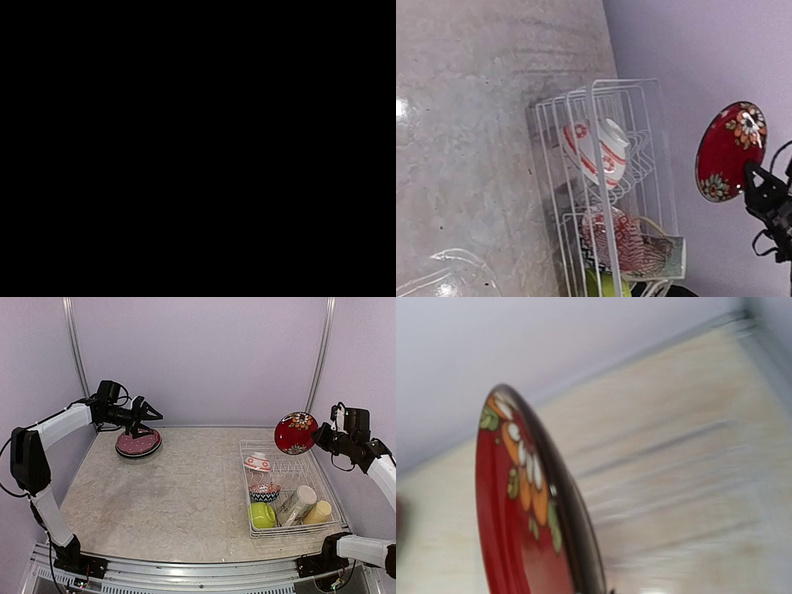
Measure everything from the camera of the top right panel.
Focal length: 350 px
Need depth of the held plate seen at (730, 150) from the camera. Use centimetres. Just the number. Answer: 53.7
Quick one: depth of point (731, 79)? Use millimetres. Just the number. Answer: 739
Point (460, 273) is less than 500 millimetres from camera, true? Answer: Yes
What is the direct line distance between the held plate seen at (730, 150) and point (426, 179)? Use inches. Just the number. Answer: 17.6
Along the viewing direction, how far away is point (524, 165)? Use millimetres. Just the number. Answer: 466
